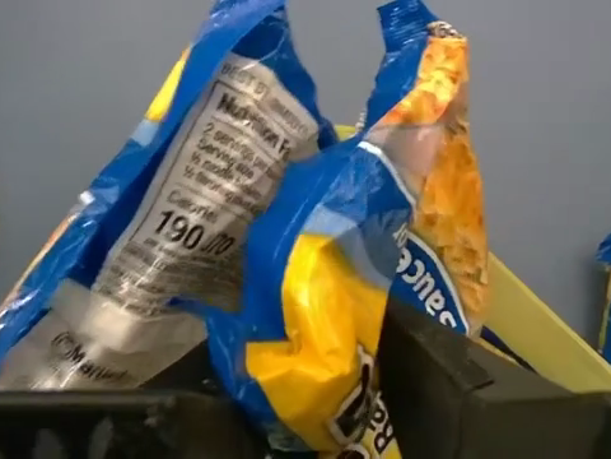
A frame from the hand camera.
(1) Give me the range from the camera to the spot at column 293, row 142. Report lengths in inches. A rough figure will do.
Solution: 4 in
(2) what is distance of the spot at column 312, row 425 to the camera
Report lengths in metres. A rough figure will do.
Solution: 0.06 m
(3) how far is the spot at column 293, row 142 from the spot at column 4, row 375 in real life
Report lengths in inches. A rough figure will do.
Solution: 3 in
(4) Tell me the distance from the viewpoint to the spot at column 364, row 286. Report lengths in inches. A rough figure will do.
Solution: 3 in
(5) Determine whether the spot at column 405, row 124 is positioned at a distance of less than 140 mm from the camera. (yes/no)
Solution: yes
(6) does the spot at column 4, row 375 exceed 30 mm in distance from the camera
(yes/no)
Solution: yes
